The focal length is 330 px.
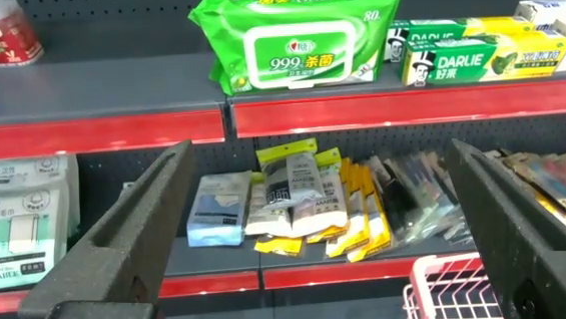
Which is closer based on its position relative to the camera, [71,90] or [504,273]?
[504,273]

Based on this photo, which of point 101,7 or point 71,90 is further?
point 101,7

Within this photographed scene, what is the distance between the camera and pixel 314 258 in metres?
0.661

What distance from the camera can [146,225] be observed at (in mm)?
90

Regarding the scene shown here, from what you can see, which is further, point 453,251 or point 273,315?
point 273,315

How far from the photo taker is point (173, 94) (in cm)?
39.9

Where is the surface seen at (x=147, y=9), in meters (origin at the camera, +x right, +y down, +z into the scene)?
(-0.234, -0.260, 0.575)

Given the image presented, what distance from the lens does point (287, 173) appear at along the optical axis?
73.0cm

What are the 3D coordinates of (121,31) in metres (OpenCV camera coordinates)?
(-0.265, -0.210, 0.547)

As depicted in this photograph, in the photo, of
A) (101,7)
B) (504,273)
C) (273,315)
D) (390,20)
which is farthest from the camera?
(273,315)

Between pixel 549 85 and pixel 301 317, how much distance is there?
82.1cm

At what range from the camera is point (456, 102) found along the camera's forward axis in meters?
0.377

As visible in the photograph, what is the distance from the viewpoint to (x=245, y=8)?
32.0cm

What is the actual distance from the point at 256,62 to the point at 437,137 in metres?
0.614

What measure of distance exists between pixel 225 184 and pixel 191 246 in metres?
0.156

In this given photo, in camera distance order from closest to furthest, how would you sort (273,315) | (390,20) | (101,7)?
(390,20), (101,7), (273,315)

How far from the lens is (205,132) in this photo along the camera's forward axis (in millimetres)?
391

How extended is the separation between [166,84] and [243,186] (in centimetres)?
38.4

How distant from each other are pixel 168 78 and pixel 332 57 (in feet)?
0.709

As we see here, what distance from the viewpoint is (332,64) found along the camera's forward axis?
0.353m

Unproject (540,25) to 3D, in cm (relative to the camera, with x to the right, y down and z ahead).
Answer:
(32.3, -16.8, 39.9)

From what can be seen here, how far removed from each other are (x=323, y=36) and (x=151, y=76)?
0.782 ft

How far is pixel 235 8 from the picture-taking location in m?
0.320
